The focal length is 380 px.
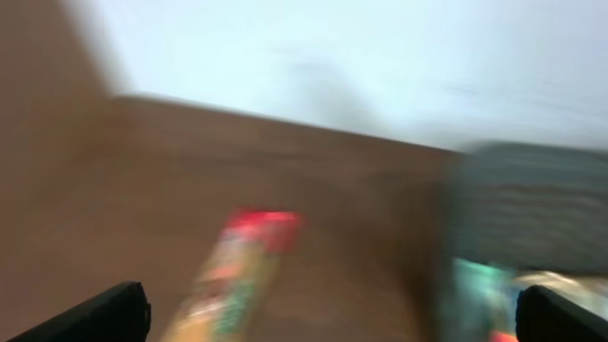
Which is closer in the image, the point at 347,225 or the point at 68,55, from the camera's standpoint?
the point at 347,225

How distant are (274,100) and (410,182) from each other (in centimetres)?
29.0

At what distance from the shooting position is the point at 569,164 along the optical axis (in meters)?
0.389

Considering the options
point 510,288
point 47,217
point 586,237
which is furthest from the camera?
point 47,217

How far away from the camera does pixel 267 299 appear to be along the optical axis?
0.551 m

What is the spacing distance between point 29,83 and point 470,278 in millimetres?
702

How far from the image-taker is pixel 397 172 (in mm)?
663

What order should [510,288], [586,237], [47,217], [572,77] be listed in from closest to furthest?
1. [586,237]
2. [510,288]
3. [572,77]
4. [47,217]

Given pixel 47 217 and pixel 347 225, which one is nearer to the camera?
pixel 347 225

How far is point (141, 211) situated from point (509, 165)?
0.558 meters

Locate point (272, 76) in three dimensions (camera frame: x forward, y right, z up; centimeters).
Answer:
(66.8, -5.4, 16.4)

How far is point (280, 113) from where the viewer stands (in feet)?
2.420

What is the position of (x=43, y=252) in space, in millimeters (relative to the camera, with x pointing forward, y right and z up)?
(619, -404, -127)

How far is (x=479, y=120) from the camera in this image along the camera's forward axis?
609 millimetres

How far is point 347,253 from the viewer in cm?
58.2

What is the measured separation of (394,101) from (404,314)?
0.338m

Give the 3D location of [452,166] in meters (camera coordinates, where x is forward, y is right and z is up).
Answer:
(0.662, 0.267, 0.007)

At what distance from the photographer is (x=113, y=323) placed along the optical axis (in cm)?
8.5

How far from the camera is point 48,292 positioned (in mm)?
580

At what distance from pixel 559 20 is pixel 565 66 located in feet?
0.237

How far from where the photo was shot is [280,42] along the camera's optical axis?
606mm

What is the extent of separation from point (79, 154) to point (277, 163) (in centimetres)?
36.3

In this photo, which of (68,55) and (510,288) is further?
(68,55)
